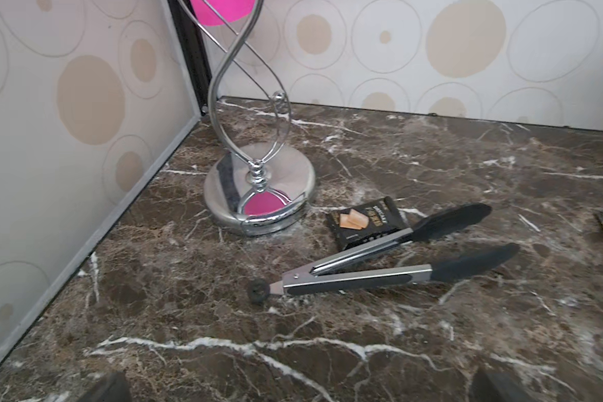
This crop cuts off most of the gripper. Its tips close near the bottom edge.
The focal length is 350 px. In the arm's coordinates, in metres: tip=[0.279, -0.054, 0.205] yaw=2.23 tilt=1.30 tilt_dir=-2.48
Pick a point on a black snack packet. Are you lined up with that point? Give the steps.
Black snack packet: pixel (361, 223)
Spot straight below the gripper: below the picture
Gap right in the picture: about 0.062 m
Gap up in the picture: about 0.225 m
Picture right, in the arm's axes = (cos(yaw), sin(yaw)) = (cos(2.23), sin(2.23)) = (-0.612, 0.790)
Picture up, in the arm's axes = (-sin(yaw), cos(yaw)) = (-0.790, -0.612)
Move = gap right * picture right + gap up * picture up = 0.062 * (-0.612, 0.790) + 0.225 * (-0.790, -0.612) = (-0.216, -0.089) m
New position = tip + move = (0.279, -0.054) + (-0.216, -0.089) = (0.063, -0.143) m
Distance to move = sqrt((-0.216)^2 + (-0.089)^2) = 0.234 m
Lined up (within 0.02 m)? 0.234 >= 0.02, so no
